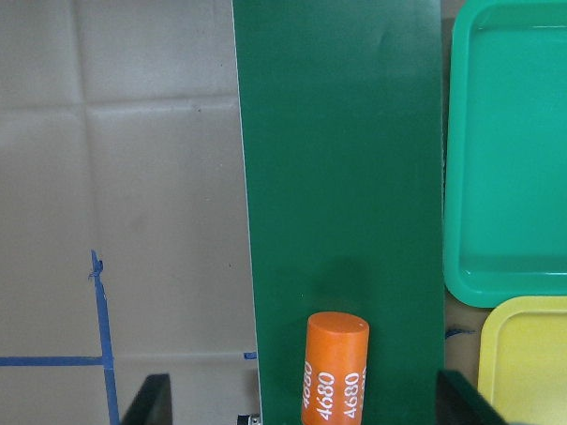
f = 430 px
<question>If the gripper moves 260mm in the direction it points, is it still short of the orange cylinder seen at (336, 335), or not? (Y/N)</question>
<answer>N</answer>
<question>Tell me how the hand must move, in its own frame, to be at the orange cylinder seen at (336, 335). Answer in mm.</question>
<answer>right 35mm, down 33mm, forward 144mm</answer>
